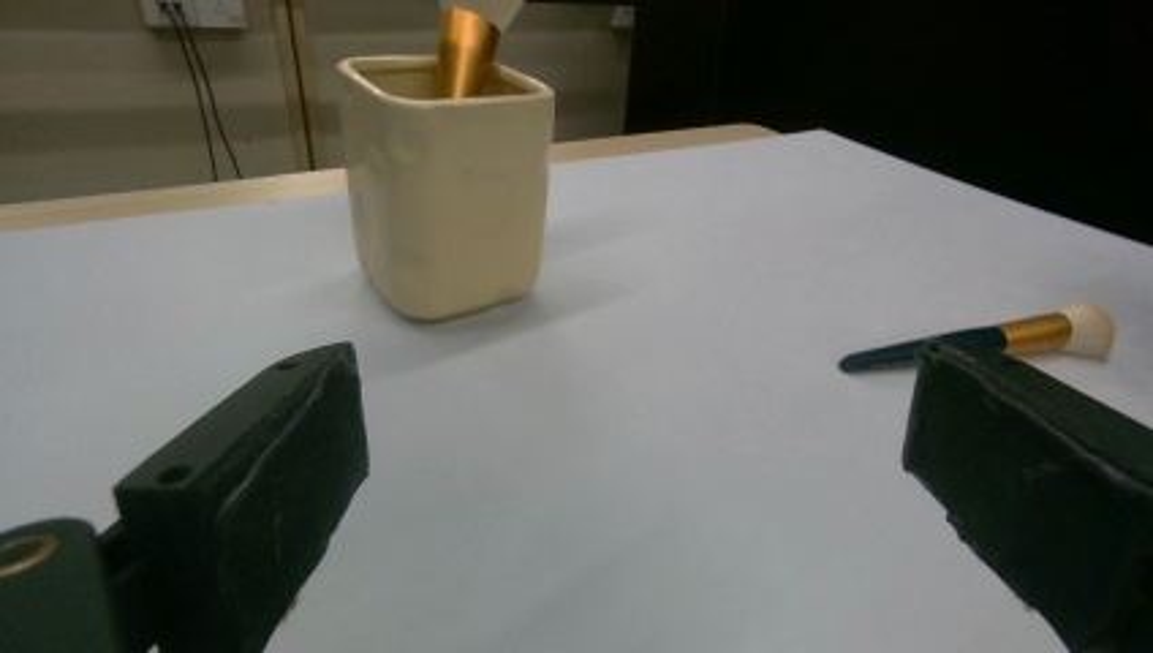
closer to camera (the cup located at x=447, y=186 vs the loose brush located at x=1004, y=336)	The cup
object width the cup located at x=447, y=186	9 centimetres
